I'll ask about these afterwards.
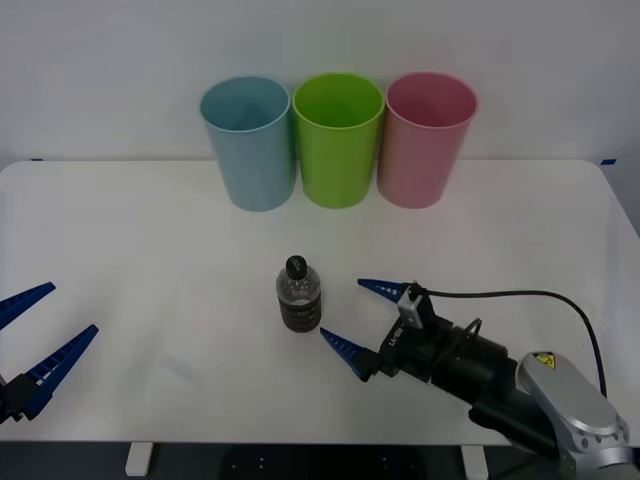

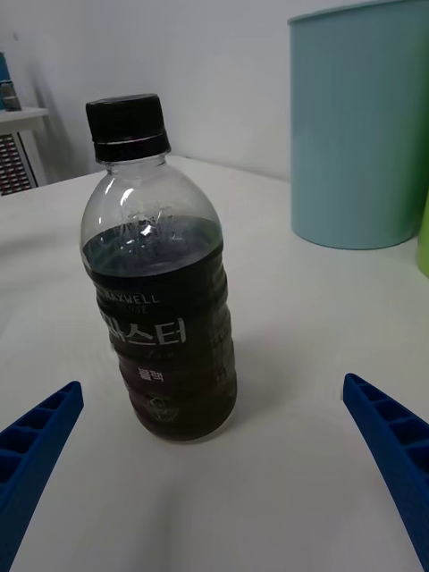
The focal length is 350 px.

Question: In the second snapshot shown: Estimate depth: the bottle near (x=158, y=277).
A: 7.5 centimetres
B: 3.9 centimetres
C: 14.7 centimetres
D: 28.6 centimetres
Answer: C: 14.7 centimetres

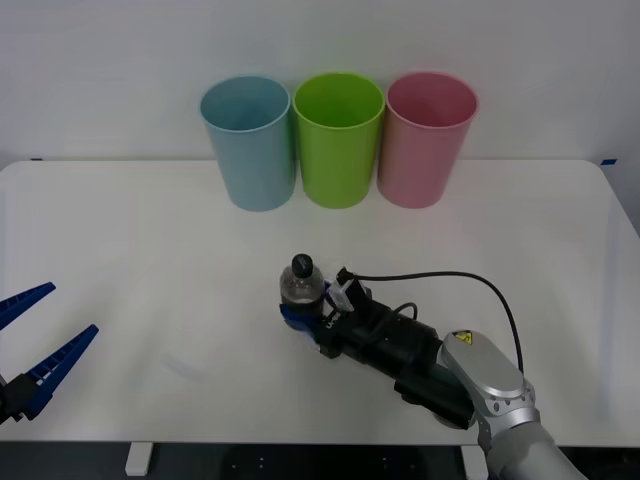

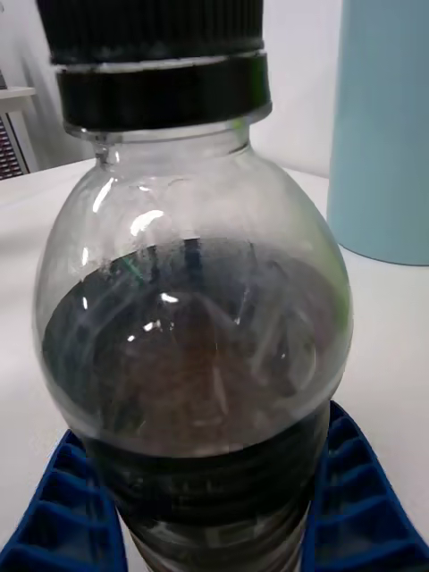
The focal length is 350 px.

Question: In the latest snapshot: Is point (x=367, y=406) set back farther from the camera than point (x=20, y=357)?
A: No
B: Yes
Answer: A: No

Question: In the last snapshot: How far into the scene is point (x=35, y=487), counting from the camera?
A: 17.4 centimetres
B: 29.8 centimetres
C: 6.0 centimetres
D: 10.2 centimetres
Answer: A: 17.4 centimetres

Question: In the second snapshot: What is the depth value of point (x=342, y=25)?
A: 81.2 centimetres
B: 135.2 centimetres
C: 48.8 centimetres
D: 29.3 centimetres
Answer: D: 29.3 centimetres

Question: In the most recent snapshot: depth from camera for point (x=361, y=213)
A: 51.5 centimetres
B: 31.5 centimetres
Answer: B: 31.5 centimetres

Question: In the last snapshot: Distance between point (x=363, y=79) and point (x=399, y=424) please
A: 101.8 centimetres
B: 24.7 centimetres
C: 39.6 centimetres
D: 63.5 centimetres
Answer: B: 24.7 centimetres

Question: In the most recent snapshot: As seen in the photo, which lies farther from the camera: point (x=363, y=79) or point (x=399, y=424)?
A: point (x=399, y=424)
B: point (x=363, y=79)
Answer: B: point (x=363, y=79)

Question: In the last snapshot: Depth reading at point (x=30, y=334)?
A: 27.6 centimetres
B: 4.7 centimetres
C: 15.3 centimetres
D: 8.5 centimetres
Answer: A: 27.6 centimetres

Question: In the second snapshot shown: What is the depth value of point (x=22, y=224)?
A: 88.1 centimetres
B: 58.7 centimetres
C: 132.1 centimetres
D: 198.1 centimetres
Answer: B: 58.7 centimetres

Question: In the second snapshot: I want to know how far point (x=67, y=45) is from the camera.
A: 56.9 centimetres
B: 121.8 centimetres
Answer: B: 121.8 centimetres

